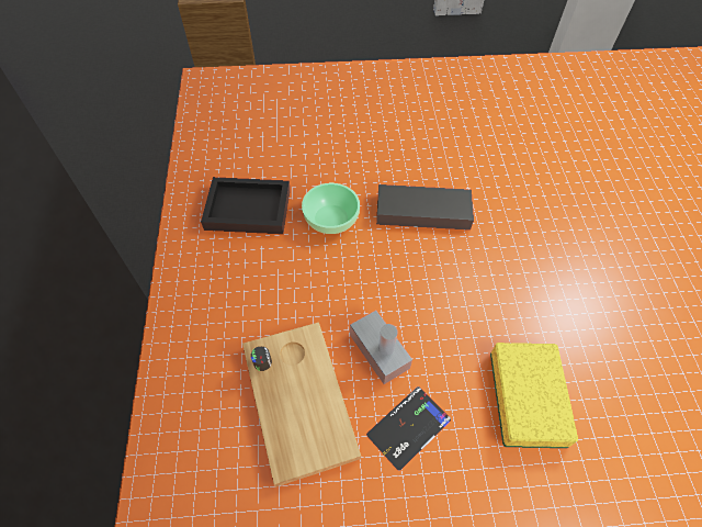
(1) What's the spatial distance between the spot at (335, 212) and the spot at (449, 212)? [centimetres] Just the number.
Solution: 16.3
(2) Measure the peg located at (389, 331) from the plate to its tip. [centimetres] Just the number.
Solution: 4.3
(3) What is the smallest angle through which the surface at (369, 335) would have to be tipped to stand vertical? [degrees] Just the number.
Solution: 90
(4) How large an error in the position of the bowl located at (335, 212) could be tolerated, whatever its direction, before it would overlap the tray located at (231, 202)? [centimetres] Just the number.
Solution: 2.6
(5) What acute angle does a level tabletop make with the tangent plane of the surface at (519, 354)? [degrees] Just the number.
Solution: 0
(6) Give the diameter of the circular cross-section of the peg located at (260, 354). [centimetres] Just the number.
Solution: 2.2
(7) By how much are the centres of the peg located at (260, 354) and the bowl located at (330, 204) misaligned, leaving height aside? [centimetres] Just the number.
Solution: 24.0
